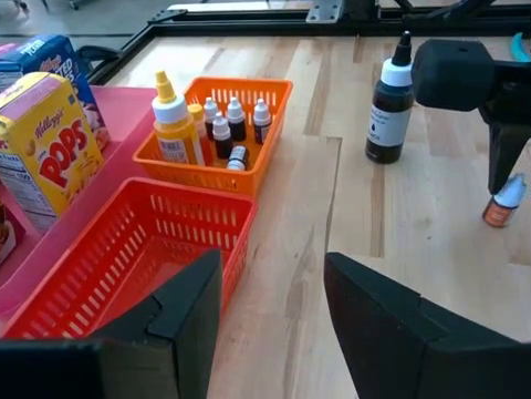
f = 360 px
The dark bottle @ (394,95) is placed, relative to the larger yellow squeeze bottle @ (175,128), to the right in this shot.
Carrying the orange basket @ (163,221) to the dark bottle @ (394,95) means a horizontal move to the right in the frame.
